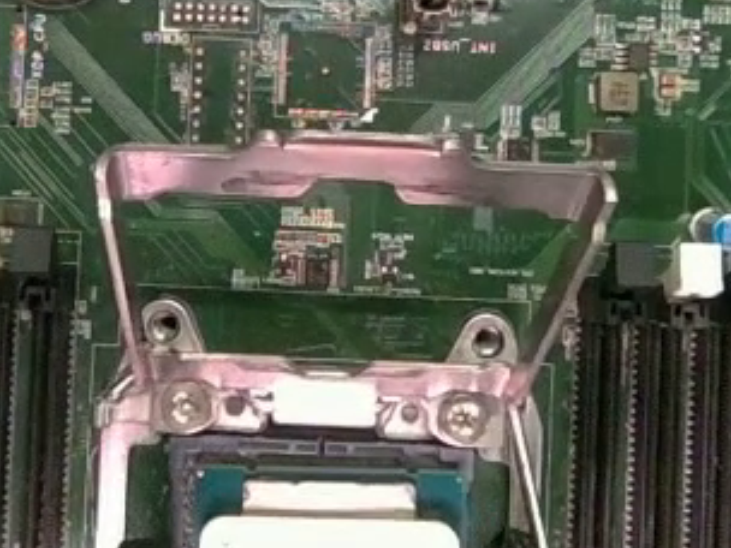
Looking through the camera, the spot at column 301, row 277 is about 17 cm away.
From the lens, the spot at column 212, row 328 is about 17 cm away.
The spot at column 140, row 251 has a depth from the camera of 16 cm.
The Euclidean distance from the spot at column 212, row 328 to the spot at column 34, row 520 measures 4 cm.
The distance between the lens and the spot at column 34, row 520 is 16 cm.
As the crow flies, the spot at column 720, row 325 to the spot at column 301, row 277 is 7 cm.
